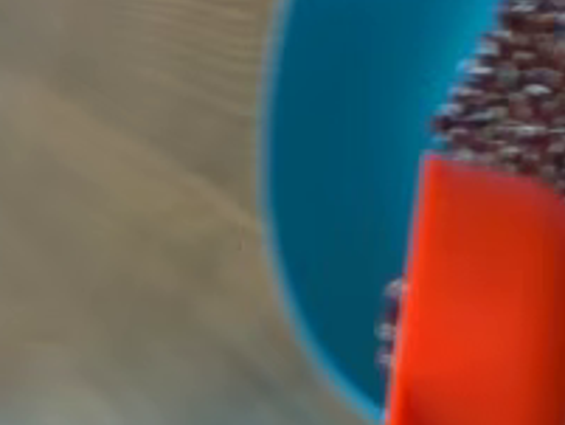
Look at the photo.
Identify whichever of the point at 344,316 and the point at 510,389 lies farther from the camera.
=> point at 344,316
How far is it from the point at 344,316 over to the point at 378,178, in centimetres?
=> 5.0
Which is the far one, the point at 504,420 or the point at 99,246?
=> point at 99,246
